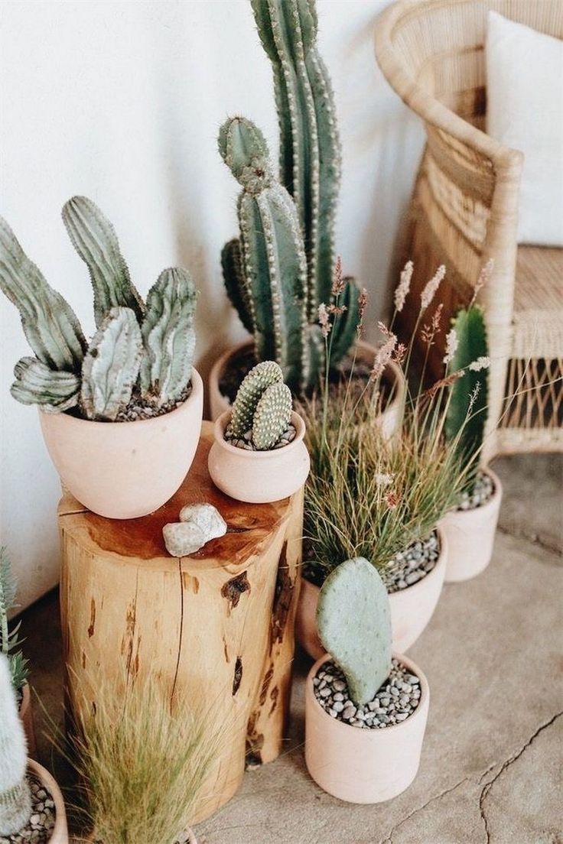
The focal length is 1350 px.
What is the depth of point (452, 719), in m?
1.889
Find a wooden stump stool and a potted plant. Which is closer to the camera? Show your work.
Wooden stump stool: pixel (190, 615), depth ≈ 159.0 cm
Potted plant: pixel (384, 485), depth ≈ 179.6 cm
Depths: 159.0 < 179.6
Closer to the camera: wooden stump stool
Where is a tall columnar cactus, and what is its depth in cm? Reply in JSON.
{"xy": [267, 254], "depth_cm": 185.0}
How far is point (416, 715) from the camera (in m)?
1.711
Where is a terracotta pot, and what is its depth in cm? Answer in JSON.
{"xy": [362, 354], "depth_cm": 213.9}
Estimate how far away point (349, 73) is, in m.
2.161
